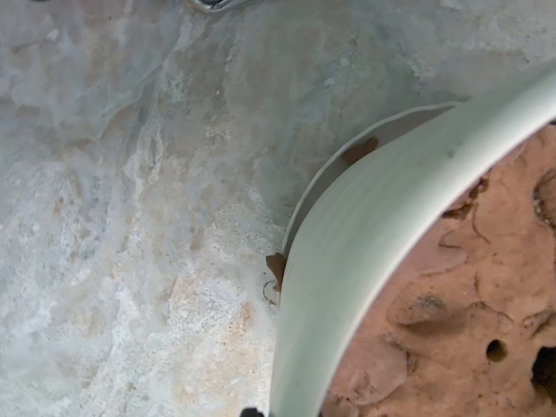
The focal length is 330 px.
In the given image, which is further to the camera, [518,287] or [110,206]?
[110,206]

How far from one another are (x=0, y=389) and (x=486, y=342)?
32.4cm

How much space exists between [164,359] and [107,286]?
0.07m

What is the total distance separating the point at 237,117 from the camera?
230 millimetres

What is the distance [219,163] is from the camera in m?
0.23

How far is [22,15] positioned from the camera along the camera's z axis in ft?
0.75

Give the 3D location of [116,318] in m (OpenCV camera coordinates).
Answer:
(-0.118, 0.076, 0.241)

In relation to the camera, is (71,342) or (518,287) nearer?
(518,287)

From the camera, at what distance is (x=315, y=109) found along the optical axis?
228mm

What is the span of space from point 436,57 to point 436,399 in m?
0.20

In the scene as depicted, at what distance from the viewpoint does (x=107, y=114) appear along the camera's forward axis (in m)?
0.23

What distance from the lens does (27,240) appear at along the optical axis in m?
0.24

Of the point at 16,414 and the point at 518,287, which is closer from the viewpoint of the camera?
the point at 518,287

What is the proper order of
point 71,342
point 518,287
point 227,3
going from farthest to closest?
point 71,342
point 227,3
point 518,287

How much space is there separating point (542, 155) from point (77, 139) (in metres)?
0.26

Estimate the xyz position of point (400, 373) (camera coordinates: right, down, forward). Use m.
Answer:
(0.039, 0.049, 0.102)

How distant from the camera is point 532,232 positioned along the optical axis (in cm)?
10.0

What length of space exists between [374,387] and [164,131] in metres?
0.20

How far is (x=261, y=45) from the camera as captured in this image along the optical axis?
0.23 meters

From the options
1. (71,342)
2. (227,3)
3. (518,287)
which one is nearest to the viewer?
(518,287)

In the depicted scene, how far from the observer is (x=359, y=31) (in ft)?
0.74

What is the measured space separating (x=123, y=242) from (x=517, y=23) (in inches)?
11.68

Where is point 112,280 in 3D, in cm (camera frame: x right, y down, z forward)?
(-11.9, 4.9, 24.0)
